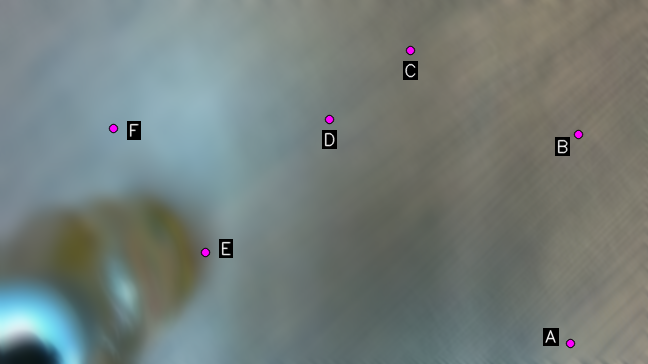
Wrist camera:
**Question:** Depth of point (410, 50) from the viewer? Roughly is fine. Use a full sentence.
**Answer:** The range from the camera to point (410, 50) is 34 cm.

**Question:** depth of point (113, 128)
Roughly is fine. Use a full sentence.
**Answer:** The camera's distance to point (113, 128) comes out to 33 cm.

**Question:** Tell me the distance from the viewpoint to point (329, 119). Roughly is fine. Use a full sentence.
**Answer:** The scene depth at point (329, 119) is 34 cm.

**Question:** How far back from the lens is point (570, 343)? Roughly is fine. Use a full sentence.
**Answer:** From where the picture was taken, point (570, 343) is about 35 cm away.

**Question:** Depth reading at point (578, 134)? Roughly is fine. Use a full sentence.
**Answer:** The estimated depth of point (578, 134) from the camera is 35 cm.

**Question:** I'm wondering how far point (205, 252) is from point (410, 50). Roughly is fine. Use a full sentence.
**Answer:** Between point (410, 50) and point (205, 252), the distance is 15 cm.

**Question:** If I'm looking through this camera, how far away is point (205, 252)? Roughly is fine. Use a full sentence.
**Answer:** The camera is separated from point (205, 252) by 33 cm.

